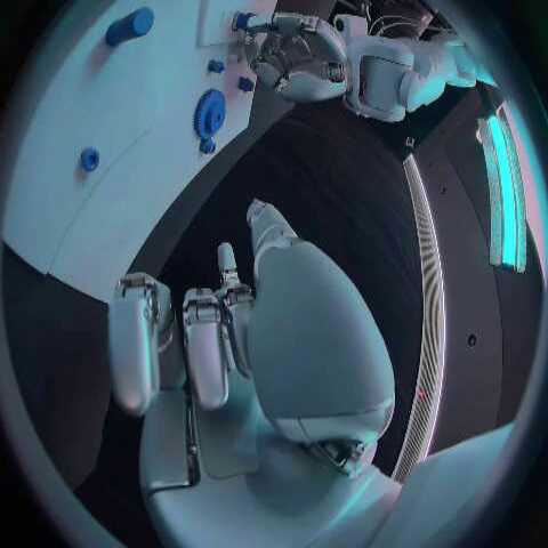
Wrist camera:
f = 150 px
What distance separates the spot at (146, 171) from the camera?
It's 13.7 cm away.
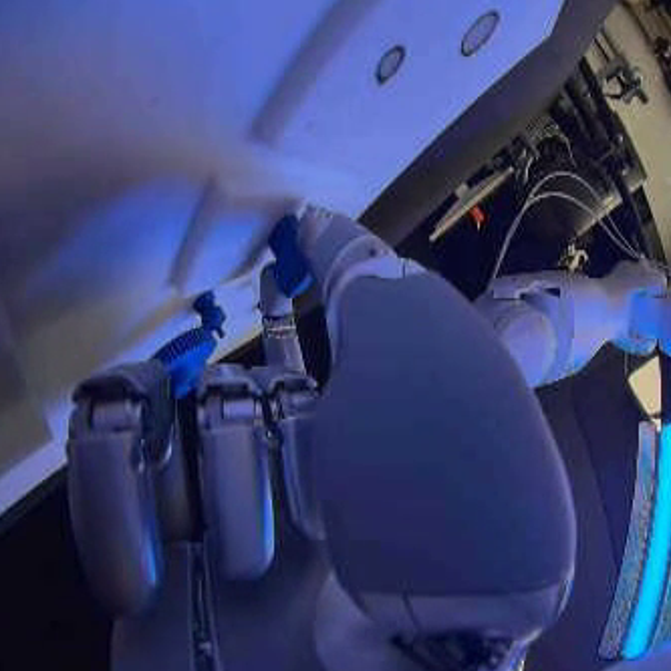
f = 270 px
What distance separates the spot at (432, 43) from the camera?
It's 7.5 cm away.
